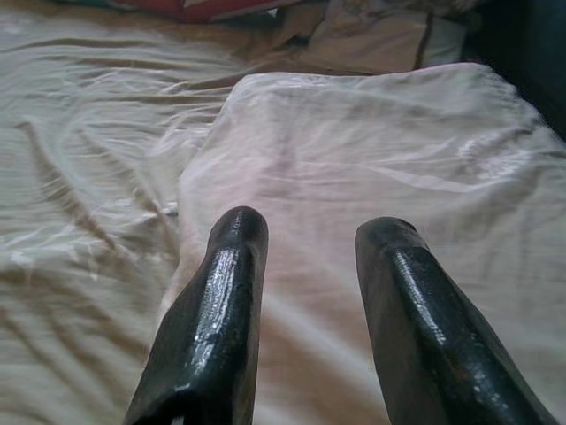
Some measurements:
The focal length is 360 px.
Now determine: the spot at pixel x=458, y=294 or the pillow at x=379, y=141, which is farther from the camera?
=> the pillow at x=379, y=141
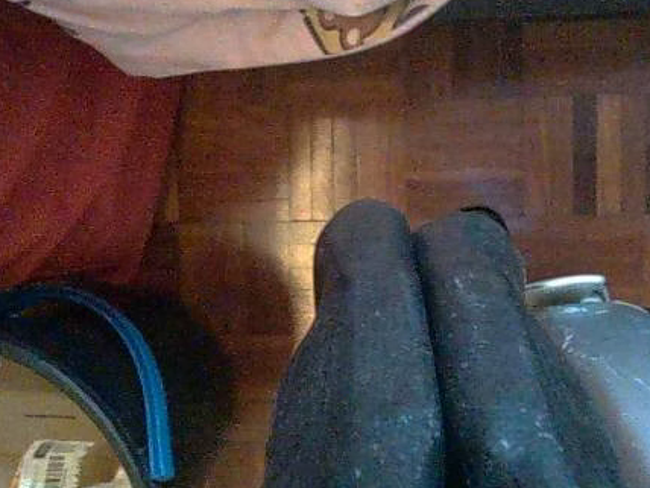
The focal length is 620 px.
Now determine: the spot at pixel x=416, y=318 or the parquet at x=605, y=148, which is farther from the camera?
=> the parquet at x=605, y=148
